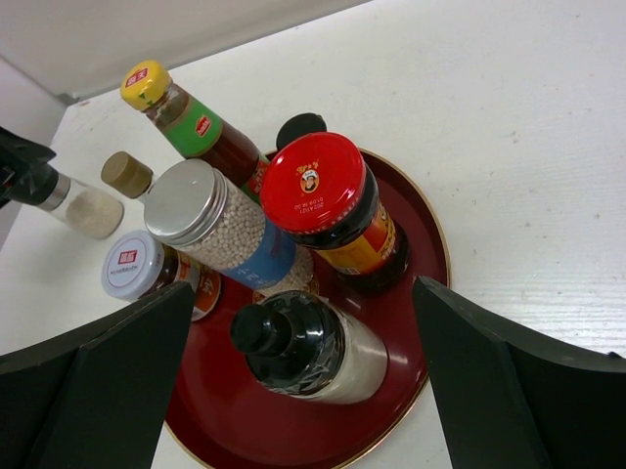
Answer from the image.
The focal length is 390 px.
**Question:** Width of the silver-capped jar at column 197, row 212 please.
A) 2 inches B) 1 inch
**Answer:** A)

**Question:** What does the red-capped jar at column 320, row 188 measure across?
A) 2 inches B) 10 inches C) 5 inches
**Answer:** A)

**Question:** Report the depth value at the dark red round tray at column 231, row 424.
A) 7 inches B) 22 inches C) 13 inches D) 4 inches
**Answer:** C)

